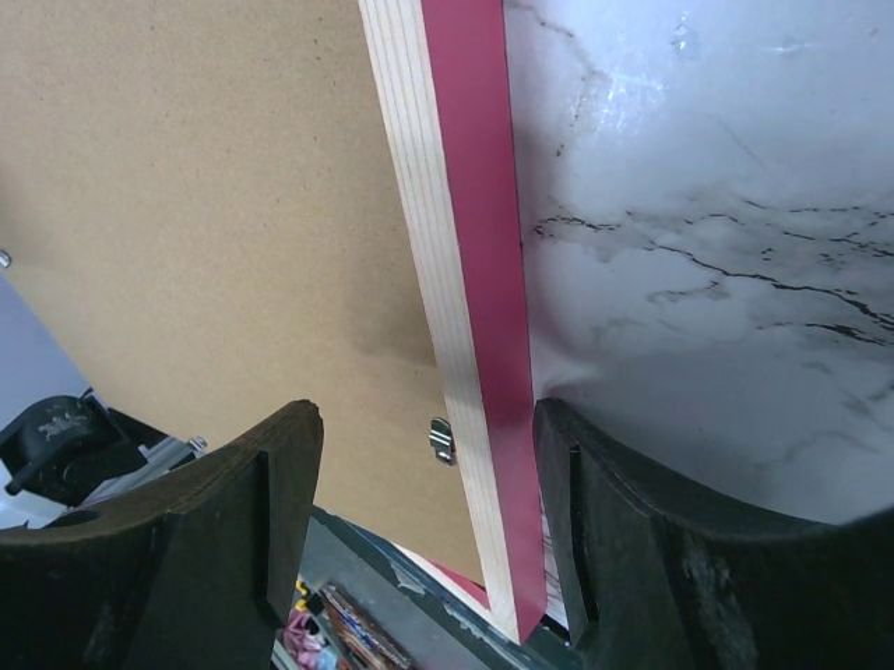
Input: How far across, left or right, is the pink bar at (x=464, y=28) from the jaws in m? Positive means left.
Output: -0.008
Input: Left of the end effector or right of it, where's the brown board at (x=203, y=233)?
Output: left
Input: Forward gap along the gripper's pointing direction between gripper tips and the brown board at (x=203, y=233) in m?
Output: 0.067
Input: Please say distance from gripper finger tip until the small metal clip at (x=439, y=436). Measure in m.
Output: 0.024
Input: How far does the camera sit from the pink bar at (x=464, y=28) in m?
Output: 0.091
